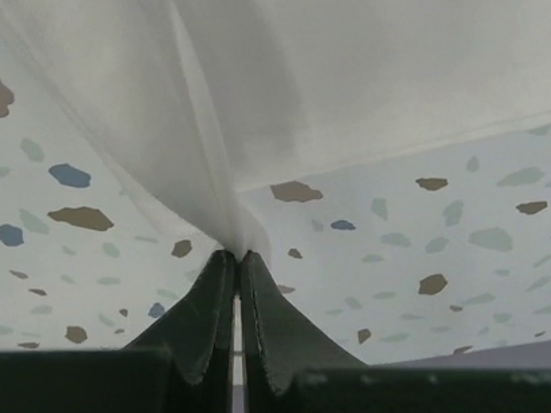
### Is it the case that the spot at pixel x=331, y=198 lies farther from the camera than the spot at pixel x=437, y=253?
No

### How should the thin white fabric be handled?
Gently, without pulling hard or snagging it.

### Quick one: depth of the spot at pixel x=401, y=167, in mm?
Approximately 204 mm

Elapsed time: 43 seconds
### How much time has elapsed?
43 seconds.

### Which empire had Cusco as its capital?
Cusco was the capital of the Inca Empire.

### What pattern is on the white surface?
It has a terrazzo-style pattern of scattered brown, blue and pale green flecks.

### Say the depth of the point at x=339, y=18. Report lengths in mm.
Approximately 155 mm

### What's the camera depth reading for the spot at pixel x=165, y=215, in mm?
Approximately 211 mm

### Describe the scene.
A dark gripper is pinching a piece of thin, whitish fabric. Beneath it is a white surface scattered with brown, blue and pale green flecks.

